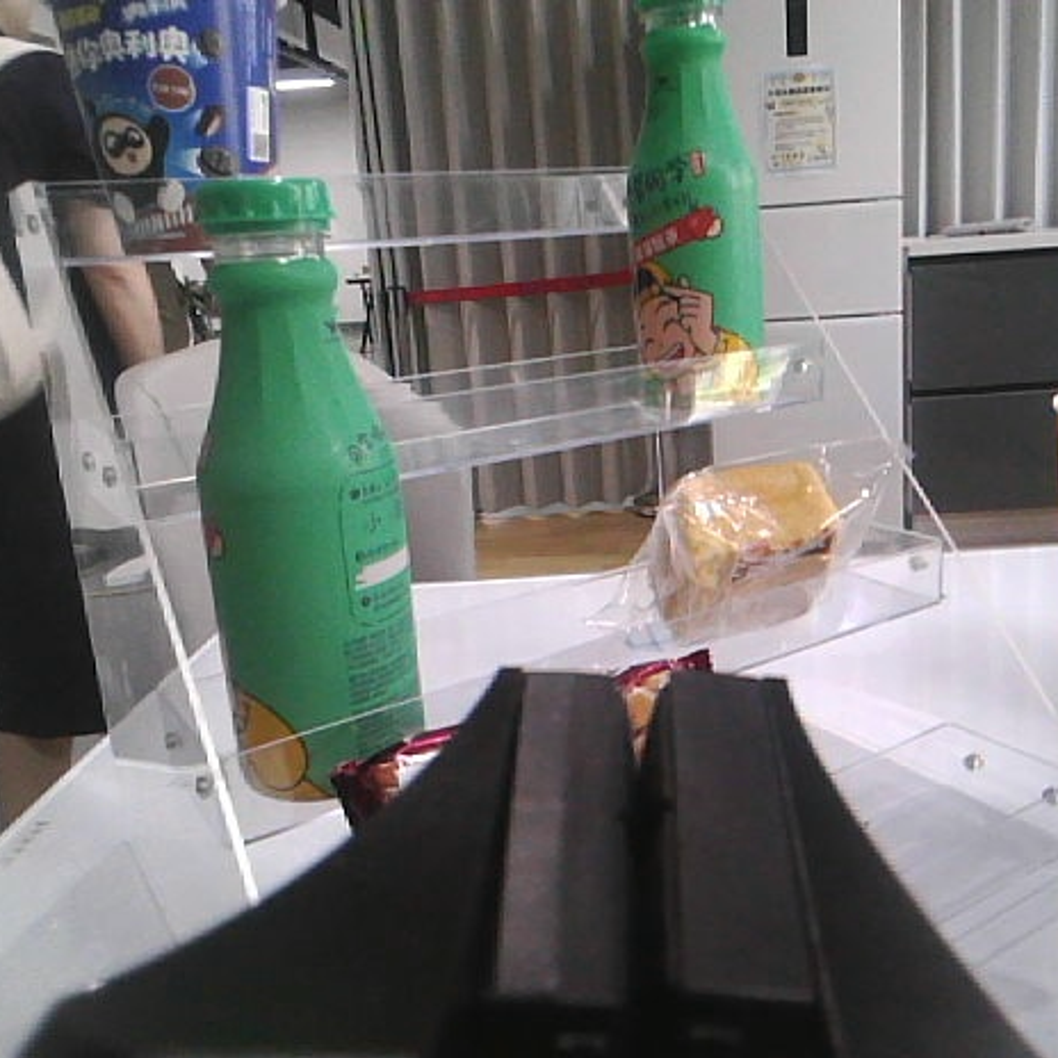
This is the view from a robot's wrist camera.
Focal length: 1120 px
Which way should the wrist camera pan, left or right, to bring the green bottle at column 299, row 466 to the middle of the image?
Answer:
left
To centre the green bottle at column 299, row 466 in a zoomed-in view, which direction should the image itself be dragged, right or left?
Answer:
right
